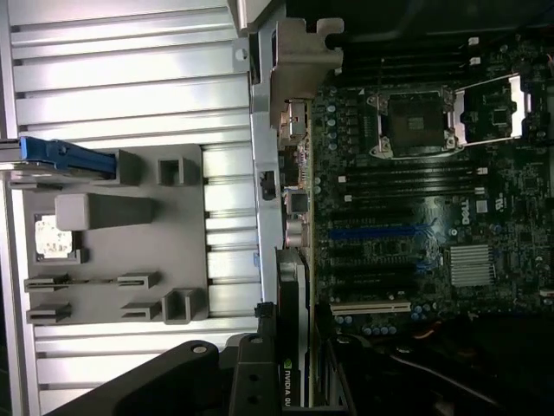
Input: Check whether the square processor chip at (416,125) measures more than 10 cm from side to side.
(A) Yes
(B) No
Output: (B)
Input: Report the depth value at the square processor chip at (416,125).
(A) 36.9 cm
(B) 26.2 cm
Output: (A)
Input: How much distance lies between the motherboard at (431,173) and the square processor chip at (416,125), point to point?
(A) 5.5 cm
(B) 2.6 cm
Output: (A)
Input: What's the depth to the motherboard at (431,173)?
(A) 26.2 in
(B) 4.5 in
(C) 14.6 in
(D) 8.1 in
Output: (C)
